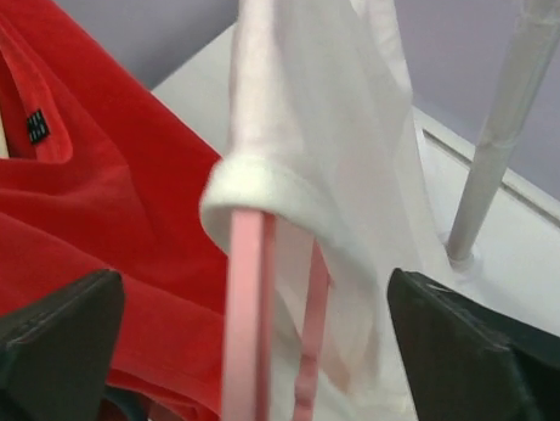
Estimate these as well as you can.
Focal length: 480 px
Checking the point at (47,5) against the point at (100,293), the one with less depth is the point at (100,293).
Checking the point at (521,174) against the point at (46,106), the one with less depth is the point at (46,106).
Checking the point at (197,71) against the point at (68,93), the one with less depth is the point at (68,93).
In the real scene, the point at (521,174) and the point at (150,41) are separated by twenty-two inches, point to point.
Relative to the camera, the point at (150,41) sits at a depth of twenty-eight inches.
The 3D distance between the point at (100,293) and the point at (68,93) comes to seven inches.
